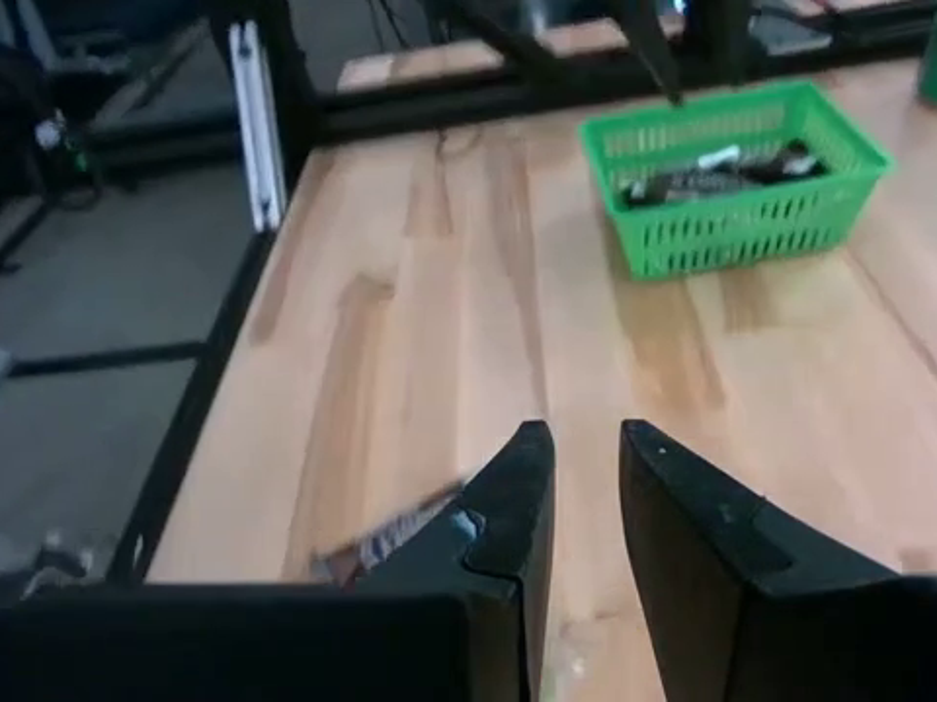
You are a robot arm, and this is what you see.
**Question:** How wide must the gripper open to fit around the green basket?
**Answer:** 15.6 centimetres

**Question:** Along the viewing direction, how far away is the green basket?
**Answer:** 34.6 centimetres

